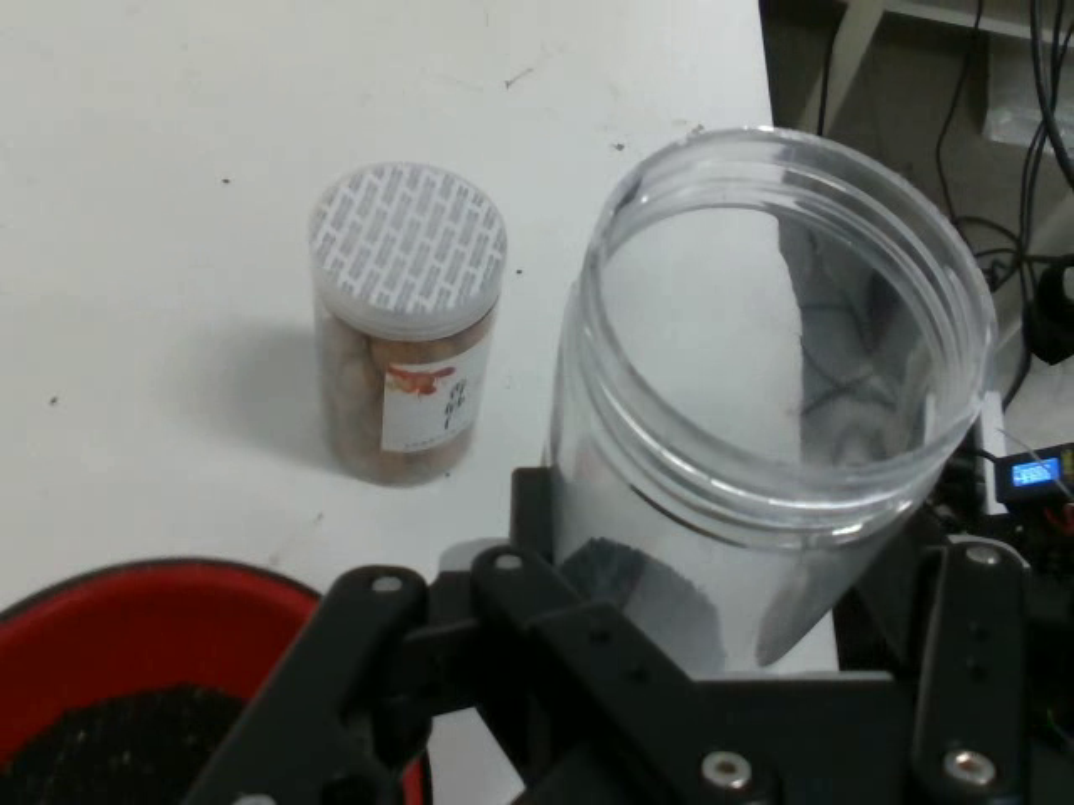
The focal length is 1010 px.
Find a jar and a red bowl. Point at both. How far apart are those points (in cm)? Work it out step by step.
Jar: at (408, 242), depth ≈ 32.9 cm
Red bowl: at (121, 629), depth ≈ 32.6 cm
Difference across the image ≈ 15.4 cm
Depth difference = 32.9 − 32.6 = 0.3 cm
Total distance = √(difference across the image² + depth difference²) = √(15.4² + 0.3²) = 15.4 cm
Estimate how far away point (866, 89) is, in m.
1.44
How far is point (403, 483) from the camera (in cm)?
41.1
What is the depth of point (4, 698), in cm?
31.3
